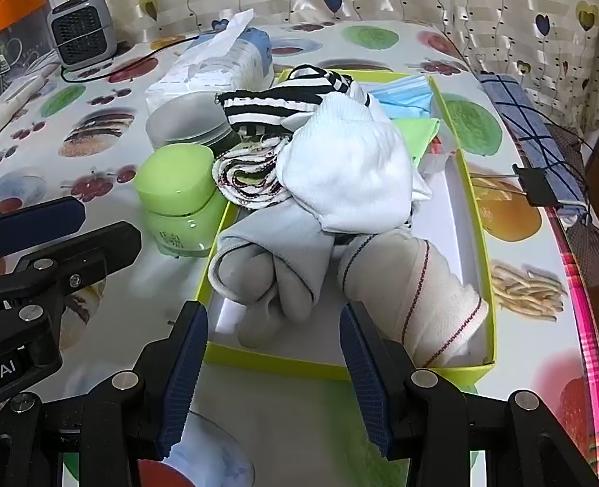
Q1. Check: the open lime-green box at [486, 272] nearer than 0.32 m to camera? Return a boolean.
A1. true

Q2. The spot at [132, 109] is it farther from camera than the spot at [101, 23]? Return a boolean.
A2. false

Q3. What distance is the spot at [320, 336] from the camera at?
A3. Estimated at 0.187 m.

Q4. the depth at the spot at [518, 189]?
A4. 0.254 m or so.

